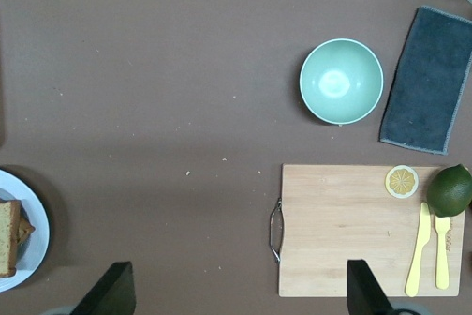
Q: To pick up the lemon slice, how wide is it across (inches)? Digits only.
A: 2.3
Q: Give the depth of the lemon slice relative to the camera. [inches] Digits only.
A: 24.7
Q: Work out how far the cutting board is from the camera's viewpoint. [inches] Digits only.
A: 24.8
